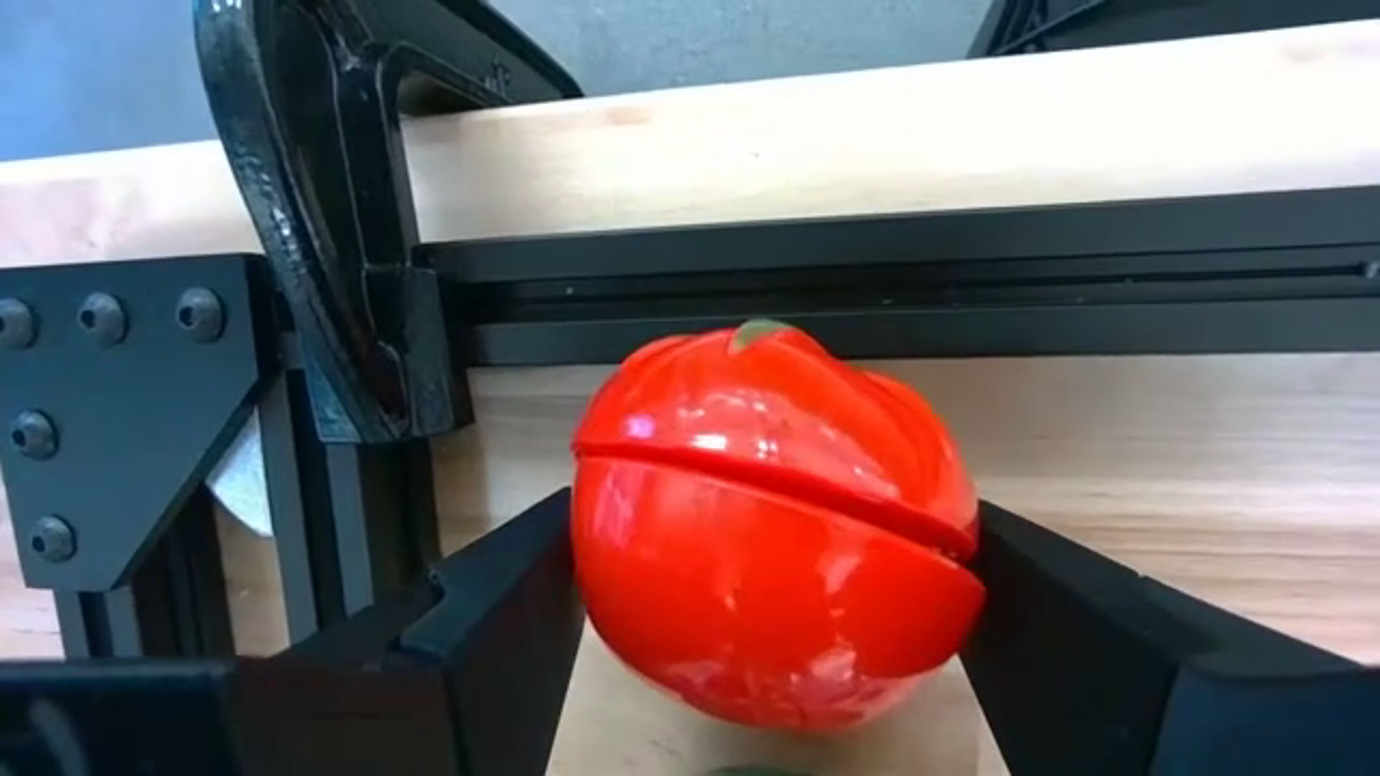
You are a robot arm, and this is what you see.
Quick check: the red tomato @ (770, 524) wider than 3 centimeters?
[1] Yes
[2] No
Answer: [1] Yes
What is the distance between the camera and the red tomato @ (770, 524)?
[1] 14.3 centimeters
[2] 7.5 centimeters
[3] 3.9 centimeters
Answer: [2] 7.5 centimeters
